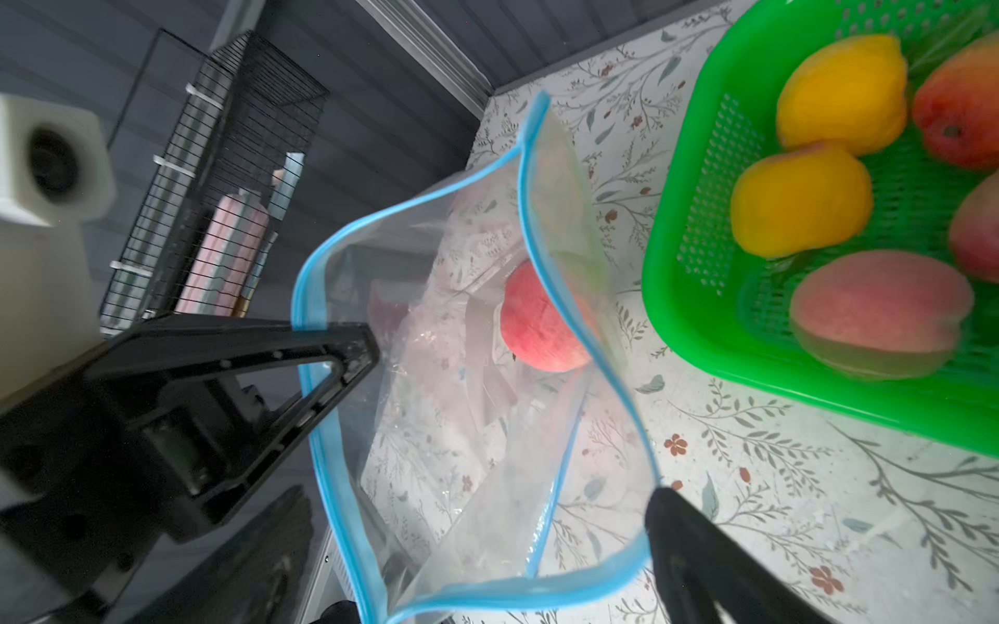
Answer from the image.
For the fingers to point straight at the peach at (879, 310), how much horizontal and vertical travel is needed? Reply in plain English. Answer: Roughly 20.6 cm right and 0.4 cm up.
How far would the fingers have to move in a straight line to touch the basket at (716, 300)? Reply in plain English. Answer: That's about 26.7 cm.
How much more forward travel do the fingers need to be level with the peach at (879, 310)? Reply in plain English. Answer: Around 10.2 cm to go.
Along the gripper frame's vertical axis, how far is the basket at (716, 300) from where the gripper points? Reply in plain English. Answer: Move 3.3 cm down.
